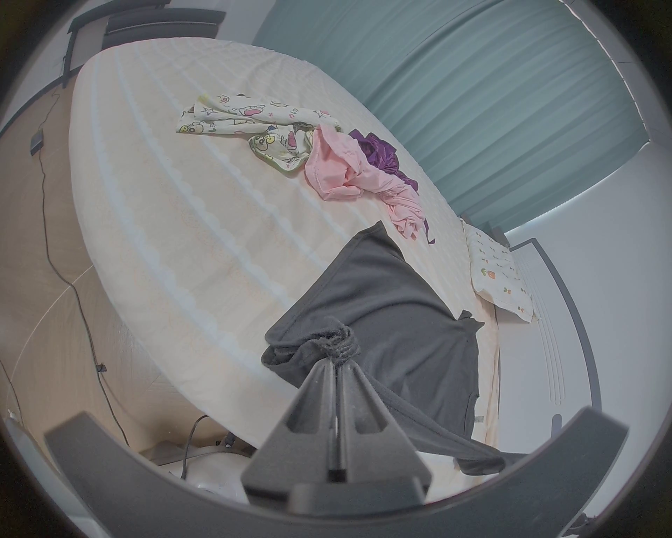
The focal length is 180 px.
Point [485, 342] — depth?
0.597m.
Check if point [390, 146] is closer to camera than point [278, 177]. Answer yes or no.
No.
Am I right that point [335, 130] is closer to the camera than point [204, 288], or not? Answer yes or no.
No.
Length of the straight line joining point [261, 225] and point [485, 342]?
0.898m.
